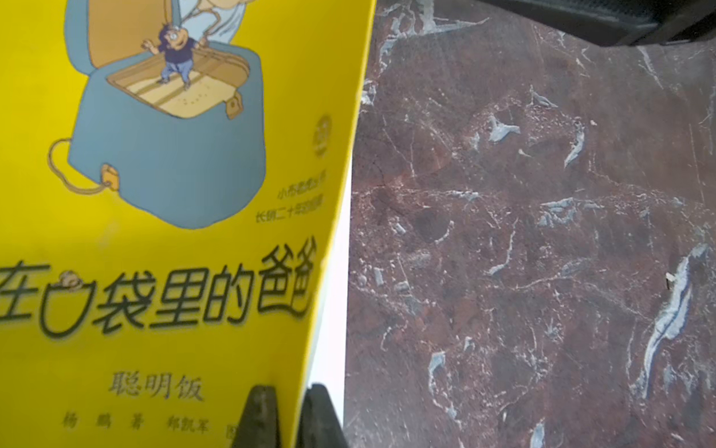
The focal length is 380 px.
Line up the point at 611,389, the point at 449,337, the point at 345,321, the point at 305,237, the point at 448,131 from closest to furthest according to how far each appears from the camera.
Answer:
the point at 305,237, the point at 345,321, the point at 449,337, the point at 448,131, the point at 611,389

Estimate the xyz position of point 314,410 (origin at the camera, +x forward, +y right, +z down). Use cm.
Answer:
(8.5, -1.0, 3.6)

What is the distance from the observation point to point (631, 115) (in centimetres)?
30.2

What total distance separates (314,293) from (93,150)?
0.272 ft

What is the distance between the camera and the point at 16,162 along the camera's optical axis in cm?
9.7

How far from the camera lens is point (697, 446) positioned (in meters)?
0.271

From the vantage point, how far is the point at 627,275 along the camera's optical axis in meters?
0.266

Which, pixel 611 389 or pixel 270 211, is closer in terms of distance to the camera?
pixel 270 211

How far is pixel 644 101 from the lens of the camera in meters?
0.315

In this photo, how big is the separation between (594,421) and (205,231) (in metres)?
0.217

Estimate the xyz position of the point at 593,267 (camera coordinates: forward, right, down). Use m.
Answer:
(0.251, 0.129, 0.021)

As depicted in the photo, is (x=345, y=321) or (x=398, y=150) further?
(x=398, y=150)

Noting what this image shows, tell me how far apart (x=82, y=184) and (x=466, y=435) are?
178mm

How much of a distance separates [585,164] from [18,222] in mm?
290

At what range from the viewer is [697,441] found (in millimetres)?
272

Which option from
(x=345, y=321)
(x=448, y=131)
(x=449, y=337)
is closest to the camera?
(x=345, y=321)

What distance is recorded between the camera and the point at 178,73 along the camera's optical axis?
11.9 cm

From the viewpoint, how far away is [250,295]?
10.3 cm

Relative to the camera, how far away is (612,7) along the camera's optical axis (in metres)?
0.130

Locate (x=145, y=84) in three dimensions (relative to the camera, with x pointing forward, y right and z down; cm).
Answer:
(11.6, -7.2, -4.4)

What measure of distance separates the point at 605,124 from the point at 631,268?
0.086 meters

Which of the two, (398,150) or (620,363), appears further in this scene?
(620,363)

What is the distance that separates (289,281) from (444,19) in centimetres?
18.4
